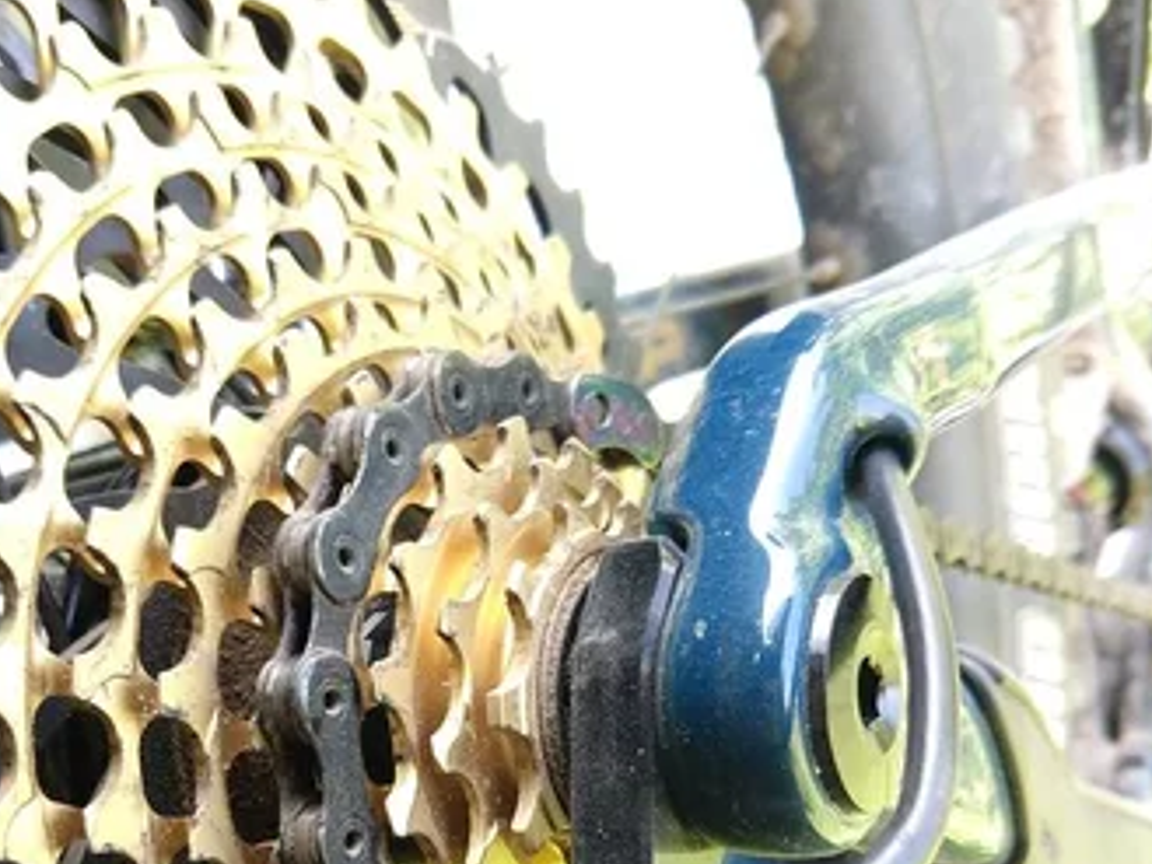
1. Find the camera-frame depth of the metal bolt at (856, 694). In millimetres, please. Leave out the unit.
273
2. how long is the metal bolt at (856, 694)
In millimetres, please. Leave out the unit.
23
